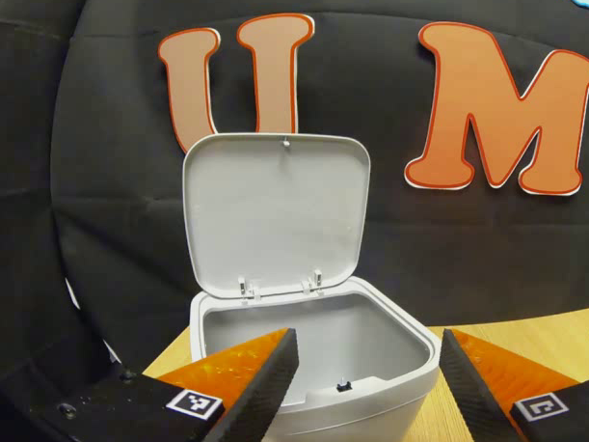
[request] what depth is the spot at pixel (113, 131) at
Report lengths in cm. Leave out the unit.
[reply] 56.3
[request] what depth is the spot at pixel (154, 196) at
Report lengths in cm. Leave out the unit.
[reply] 62.4
[request] what depth is the spot at pixel (337, 199) at
Report lengths in cm. Leave out the unit.
[reply] 36.5
[request] what depth is the spot at pixel (503, 14) at
Report lengths in cm. Leave out the unit.
[reply] 33.7
[request] what depth is the spot at pixel (413, 297) at
Report lengths in cm. Leave out the unit.
[reply] 60.6
[request] what depth is the spot at pixel (292, 232) at
Report lengths in cm. Leave out the unit.
[reply] 37.0
